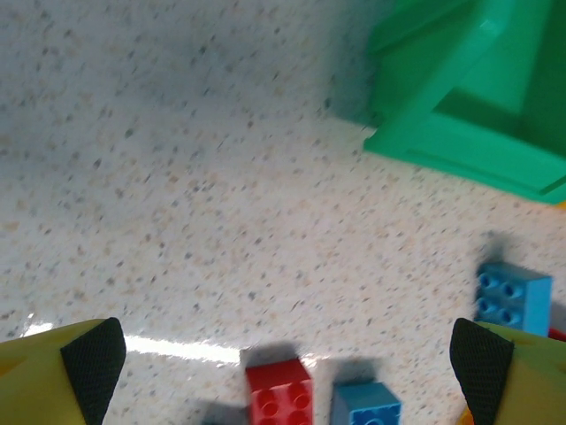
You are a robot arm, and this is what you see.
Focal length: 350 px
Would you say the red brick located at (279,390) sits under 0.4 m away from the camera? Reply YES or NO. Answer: YES
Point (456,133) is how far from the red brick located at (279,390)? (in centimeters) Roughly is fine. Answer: ~14 cm
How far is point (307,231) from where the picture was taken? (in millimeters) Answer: Somewhere near 181 mm.
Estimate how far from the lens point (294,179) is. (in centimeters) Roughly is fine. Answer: 17 cm, roughly.
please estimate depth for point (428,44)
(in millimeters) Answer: Roughly 136 mm.
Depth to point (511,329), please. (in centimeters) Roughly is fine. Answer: About 8 cm.
